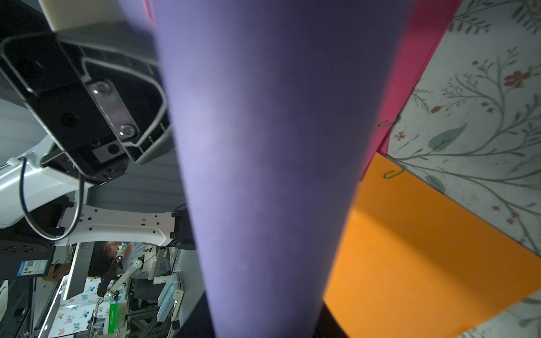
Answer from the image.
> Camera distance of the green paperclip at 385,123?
approximately 23.0 centimeters
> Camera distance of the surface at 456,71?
approximately 18.6 centimeters
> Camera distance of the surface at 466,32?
approximately 18.4 centimeters
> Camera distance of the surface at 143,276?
approximately 130.2 centimeters
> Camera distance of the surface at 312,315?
approximately 6.0 centimeters
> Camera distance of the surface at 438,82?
approximately 19.6 centimeters
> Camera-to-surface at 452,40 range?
approximately 19.2 centimeters
